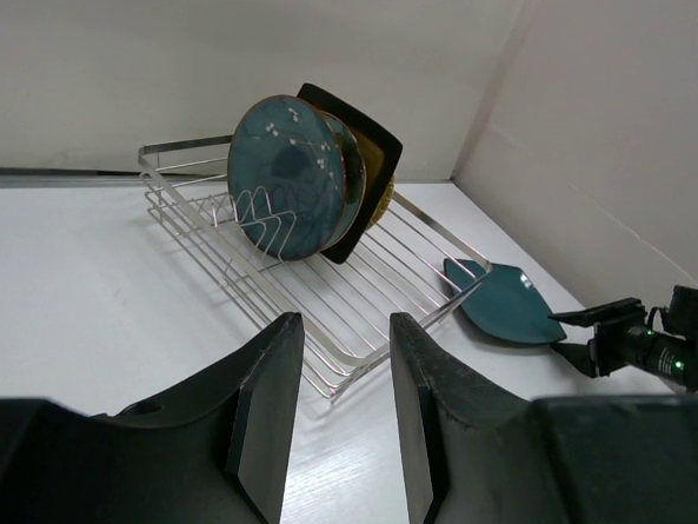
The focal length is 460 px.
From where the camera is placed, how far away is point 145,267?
583mm

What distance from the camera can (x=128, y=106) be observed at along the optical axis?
2.207 ft

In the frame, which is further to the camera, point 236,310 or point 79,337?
point 236,310

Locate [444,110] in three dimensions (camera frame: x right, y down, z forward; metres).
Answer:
(0.204, -0.324, 0.980)

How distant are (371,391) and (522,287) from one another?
39.1 cm

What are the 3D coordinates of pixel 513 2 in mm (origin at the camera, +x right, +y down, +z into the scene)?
(319, -501, 881)

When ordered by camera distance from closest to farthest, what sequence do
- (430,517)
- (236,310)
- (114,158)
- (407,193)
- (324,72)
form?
(430,517) → (236,310) → (114,158) → (324,72) → (407,193)

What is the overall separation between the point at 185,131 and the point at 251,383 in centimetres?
73.1

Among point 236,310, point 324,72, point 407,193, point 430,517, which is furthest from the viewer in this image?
point 407,193

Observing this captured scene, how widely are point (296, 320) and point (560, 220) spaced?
0.905 meters

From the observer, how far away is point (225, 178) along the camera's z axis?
2.627 ft

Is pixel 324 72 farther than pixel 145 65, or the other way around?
pixel 324 72

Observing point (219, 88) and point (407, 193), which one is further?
point (407, 193)

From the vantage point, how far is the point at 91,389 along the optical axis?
443 mm

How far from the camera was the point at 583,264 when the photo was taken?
887 millimetres

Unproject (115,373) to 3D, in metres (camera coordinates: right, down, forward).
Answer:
(-0.233, 0.112, 0.463)

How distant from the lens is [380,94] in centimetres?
87.4

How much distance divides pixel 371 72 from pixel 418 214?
0.280 metres

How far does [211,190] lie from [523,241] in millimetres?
655

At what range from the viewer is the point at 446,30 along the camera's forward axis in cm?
85.0

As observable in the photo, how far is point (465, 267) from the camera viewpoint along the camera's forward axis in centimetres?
80.1

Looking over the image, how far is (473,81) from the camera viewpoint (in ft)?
3.169

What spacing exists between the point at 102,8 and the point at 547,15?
2.533 ft
